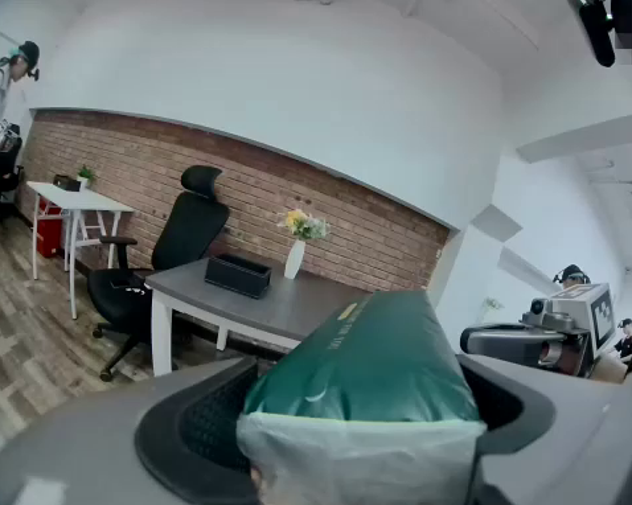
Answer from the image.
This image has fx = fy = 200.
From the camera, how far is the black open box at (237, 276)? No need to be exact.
Somewhere near 672 mm.
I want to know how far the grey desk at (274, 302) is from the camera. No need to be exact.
I'd say 711 mm.
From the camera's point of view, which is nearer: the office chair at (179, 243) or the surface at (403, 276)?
That would be the office chair at (179, 243).
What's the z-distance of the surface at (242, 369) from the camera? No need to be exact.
Looks like 97 mm.
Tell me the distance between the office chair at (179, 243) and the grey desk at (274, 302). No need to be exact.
About 832 mm apart.
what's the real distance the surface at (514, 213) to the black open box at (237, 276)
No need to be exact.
Around 1639 mm, point to point.
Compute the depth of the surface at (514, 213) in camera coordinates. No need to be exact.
927 mm from the camera.
